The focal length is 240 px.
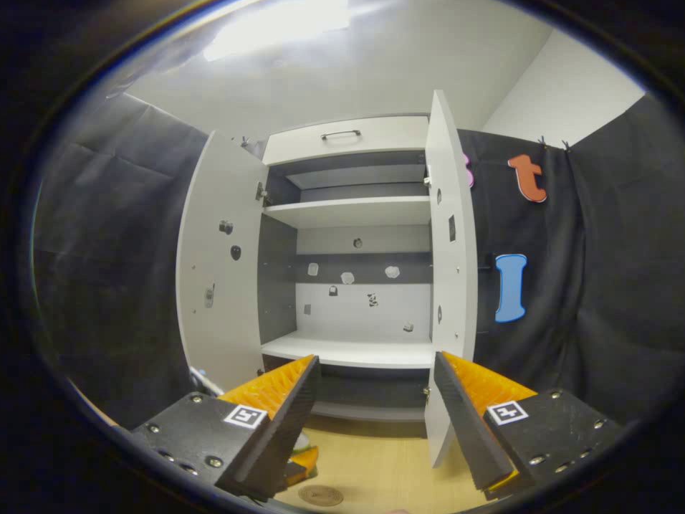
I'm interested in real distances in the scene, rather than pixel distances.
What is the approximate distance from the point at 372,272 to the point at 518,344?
2.449 ft

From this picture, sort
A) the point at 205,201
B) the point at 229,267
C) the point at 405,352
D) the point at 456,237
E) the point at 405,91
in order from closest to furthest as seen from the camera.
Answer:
the point at 456,237 < the point at 205,201 < the point at 229,267 < the point at 405,352 < the point at 405,91

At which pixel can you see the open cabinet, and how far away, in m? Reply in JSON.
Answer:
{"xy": [352, 285], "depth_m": 0.823}

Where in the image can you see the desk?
[382,464]

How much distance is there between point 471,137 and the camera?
0.814m

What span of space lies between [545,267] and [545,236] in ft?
0.506

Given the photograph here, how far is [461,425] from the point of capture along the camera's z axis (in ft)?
0.221

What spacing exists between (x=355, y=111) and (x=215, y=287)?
2219 mm

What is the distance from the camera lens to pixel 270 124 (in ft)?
6.480

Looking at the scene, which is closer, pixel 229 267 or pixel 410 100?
pixel 229 267

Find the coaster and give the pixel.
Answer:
(320,495)

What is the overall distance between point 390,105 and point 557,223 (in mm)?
1865

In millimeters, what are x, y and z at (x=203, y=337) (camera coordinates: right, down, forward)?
(-286, 176, 374)

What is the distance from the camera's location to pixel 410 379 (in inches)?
31.40

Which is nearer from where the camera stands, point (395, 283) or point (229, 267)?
point (229, 267)

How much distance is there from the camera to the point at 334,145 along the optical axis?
580mm

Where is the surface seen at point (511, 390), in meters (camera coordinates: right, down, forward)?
(0.078, 0.074, 0.070)

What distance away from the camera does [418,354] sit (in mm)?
571

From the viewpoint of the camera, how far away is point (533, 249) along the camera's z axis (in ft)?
2.346

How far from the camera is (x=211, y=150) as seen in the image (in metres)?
0.381
